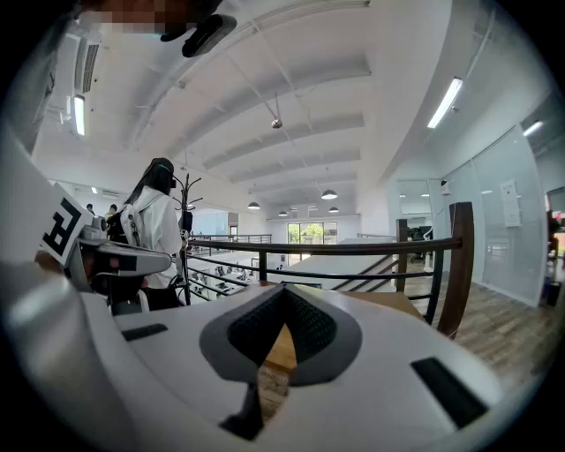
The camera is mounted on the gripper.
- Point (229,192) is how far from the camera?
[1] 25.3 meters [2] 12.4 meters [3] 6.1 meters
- 3
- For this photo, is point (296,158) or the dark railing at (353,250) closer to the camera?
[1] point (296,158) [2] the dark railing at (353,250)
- 2
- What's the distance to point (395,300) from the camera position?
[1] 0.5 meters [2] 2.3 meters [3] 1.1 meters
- 1
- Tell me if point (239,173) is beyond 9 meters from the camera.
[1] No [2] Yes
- 1
